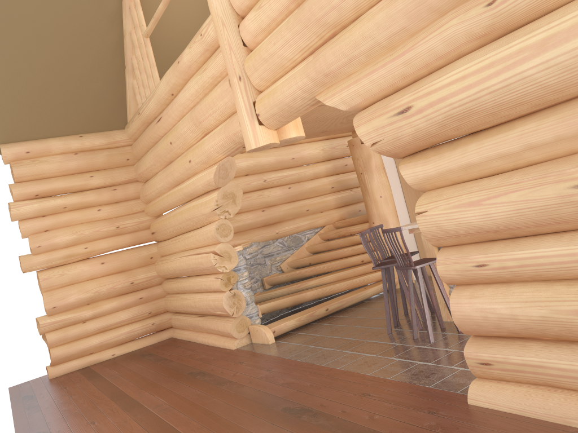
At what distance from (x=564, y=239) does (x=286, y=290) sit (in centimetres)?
619

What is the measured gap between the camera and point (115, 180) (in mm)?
10030

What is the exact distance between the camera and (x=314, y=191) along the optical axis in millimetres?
10240

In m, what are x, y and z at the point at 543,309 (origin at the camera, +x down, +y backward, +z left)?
(0.59, -3.16, -1.61)

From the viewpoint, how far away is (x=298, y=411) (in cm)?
448

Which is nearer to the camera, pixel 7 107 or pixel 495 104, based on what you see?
pixel 495 104

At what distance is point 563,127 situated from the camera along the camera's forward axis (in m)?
2.94

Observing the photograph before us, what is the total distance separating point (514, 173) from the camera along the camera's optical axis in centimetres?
324

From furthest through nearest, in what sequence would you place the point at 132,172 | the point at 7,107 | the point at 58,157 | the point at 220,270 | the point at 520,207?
the point at 132,172
the point at 58,157
the point at 7,107
the point at 220,270
the point at 520,207

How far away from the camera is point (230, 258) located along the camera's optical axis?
7752mm

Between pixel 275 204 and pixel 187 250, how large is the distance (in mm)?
1952

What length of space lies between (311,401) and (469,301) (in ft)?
6.08

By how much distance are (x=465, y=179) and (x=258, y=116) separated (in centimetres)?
273

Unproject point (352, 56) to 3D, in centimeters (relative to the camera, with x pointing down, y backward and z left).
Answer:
(-135, -421, -53)

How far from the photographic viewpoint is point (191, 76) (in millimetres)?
7346

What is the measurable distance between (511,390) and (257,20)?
4.28 m

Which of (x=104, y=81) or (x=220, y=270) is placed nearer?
(x=220, y=270)

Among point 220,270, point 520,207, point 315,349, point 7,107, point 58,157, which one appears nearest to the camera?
point 520,207

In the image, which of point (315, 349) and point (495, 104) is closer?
point (495, 104)

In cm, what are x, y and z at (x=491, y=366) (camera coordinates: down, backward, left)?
(109, -363, -147)

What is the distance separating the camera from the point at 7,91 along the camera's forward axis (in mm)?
8784

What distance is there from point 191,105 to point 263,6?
8.57 feet

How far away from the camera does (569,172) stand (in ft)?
9.47
